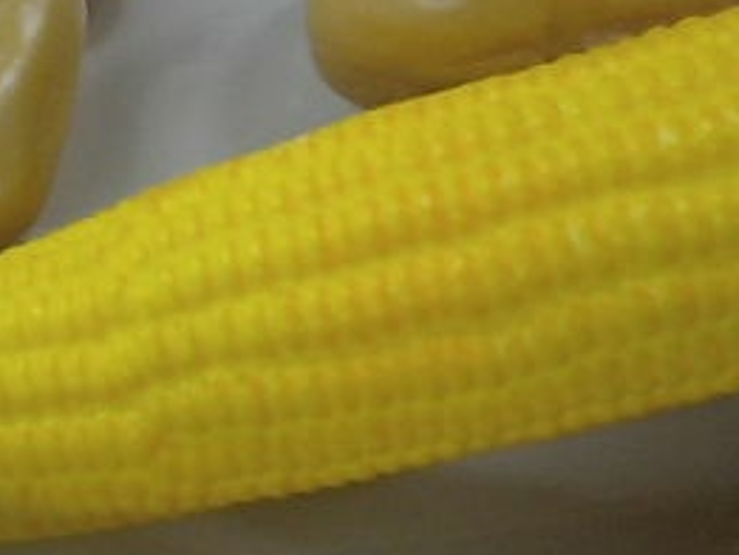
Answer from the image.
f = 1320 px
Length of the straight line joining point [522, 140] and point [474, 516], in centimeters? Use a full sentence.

The segment joining point [522, 140] and point [474, 516] has a length of 7.1 cm.

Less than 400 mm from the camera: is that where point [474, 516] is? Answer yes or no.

yes

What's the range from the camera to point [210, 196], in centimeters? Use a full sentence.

The distance from the camera to point [210, 196] is 17.1 cm.

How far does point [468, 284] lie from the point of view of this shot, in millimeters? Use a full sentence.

The estimated depth of point [468, 284] from the camera is 162 mm.

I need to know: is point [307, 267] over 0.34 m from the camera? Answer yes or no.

no

